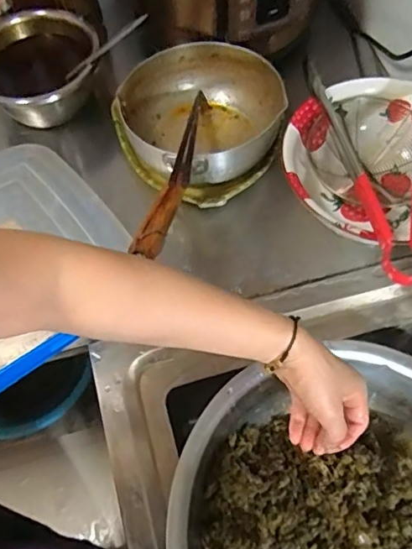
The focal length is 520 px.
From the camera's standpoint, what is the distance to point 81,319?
1.178ft

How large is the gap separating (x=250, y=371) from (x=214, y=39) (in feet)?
1.477

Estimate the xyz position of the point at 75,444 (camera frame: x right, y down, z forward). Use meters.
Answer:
(-0.322, 0.418, 1.267)

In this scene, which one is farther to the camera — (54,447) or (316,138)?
(54,447)

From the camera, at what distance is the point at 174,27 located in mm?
754

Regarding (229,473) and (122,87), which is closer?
(229,473)

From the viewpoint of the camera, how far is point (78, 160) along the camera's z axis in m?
0.769

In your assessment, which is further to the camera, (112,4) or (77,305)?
(112,4)

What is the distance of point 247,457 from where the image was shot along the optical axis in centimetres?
52.7

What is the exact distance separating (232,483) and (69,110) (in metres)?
0.551

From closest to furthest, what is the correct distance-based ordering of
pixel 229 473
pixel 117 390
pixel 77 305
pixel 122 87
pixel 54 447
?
1. pixel 77 305
2. pixel 229 473
3. pixel 117 390
4. pixel 122 87
5. pixel 54 447

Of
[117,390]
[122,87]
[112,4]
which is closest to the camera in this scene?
[117,390]

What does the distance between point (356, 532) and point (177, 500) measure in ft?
0.596

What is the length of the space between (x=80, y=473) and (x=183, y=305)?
3.350 ft

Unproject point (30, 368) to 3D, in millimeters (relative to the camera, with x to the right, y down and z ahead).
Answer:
(-185, 98, 545)

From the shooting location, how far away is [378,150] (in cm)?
66.9

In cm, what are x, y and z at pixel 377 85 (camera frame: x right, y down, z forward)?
(20.5, -22.6, 63.8)

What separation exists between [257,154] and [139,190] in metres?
0.165

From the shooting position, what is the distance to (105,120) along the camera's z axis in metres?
0.806

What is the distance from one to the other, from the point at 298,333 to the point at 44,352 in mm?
273

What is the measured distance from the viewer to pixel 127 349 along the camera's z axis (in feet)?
1.906

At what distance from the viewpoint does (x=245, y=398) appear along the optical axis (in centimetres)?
50.8

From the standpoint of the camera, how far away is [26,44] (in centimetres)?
73.8
